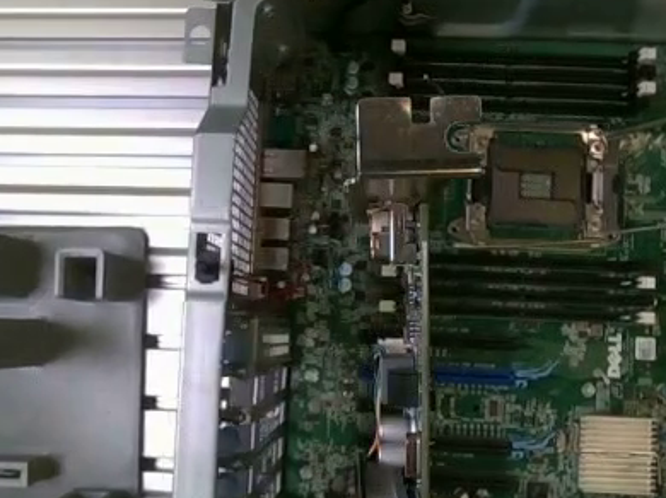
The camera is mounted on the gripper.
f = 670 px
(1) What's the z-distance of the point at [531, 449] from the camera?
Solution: about 38.9 centimetres
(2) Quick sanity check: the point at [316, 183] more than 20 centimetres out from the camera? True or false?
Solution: true
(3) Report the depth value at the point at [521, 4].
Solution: about 38.8 centimetres
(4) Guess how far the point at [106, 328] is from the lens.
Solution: about 42.7 centimetres
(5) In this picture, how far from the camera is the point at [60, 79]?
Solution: about 45.8 centimetres
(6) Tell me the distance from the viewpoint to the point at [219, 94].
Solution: about 28.9 centimetres
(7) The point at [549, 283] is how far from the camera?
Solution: about 40.1 centimetres
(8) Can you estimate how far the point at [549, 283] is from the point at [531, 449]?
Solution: about 9.9 centimetres
